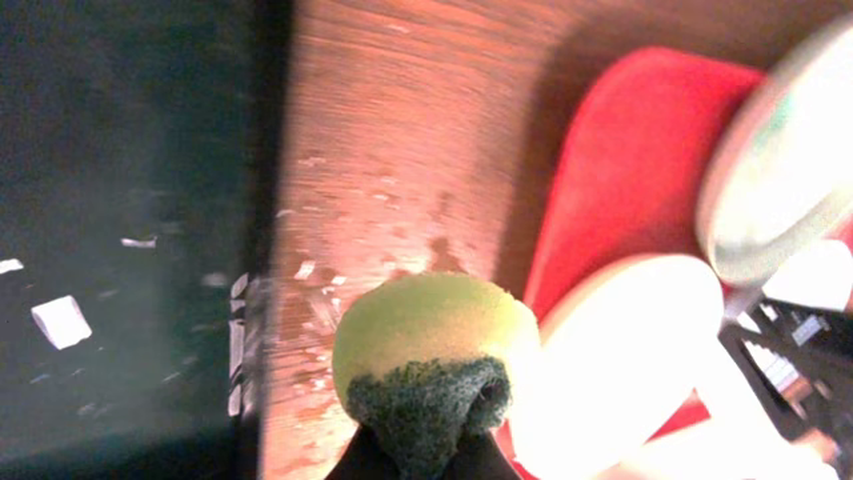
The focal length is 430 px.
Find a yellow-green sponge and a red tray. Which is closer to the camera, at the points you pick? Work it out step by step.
Yellow-green sponge: at (433, 354), depth: about 7.2 cm
Red tray: at (627, 159), depth: about 24.5 cm
Compare the depths: 7.2 < 24.5
Answer: yellow-green sponge
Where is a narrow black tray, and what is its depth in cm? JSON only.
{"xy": [120, 200], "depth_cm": 15.0}
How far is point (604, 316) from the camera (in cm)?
27.8
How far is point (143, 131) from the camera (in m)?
0.145
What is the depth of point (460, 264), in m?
0.229
